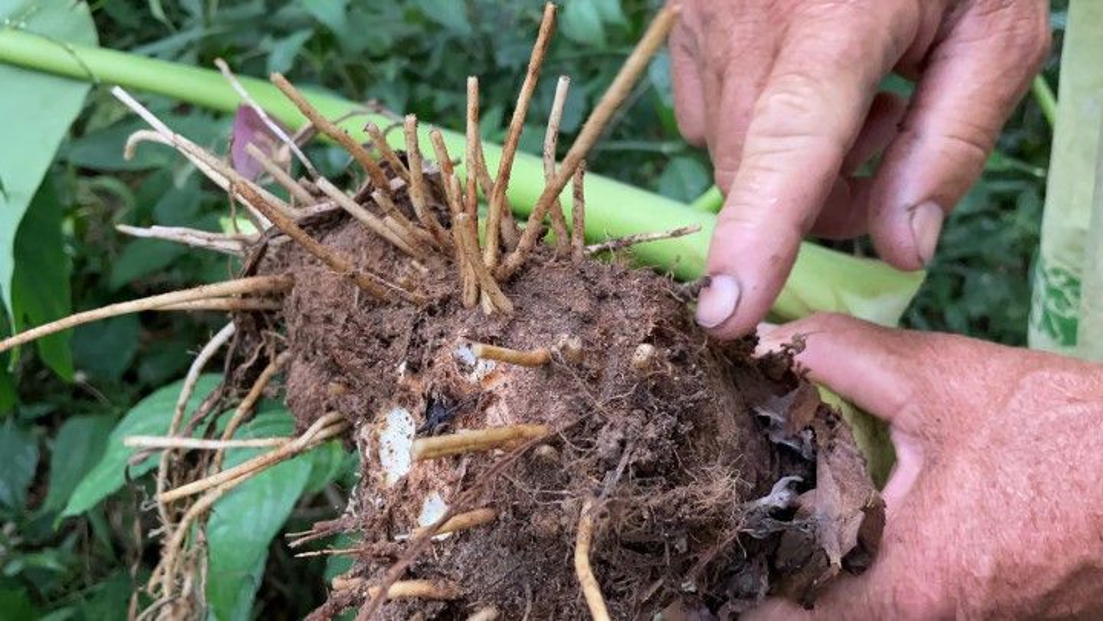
> the light colored root tip at <475, 440>, width
Answer in centimetres. Just the number.
0.7
> I need the length of the light colored root tip at <475, 440>. Answer in centimetres. Just the number.
4.7
> Edge to edge, how wide is the hanging root at <264, 460>? Answer in centimetres. Just the number.
0.5
